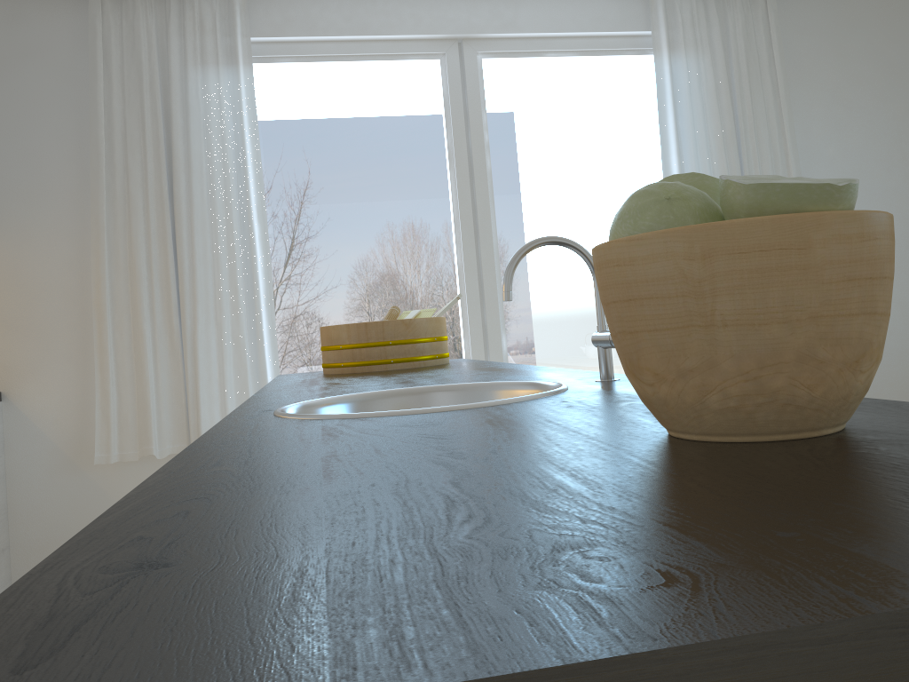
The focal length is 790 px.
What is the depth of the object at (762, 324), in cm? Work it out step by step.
Opposite edges: (596, 279), (894, 279)
Real size ~ 21.6 cm
Size in the image = 894 - 596 = 298 px
Distance from the camera = focal length * real size / size in the image = 790 * 21.6 / 298 = 57.3 cm
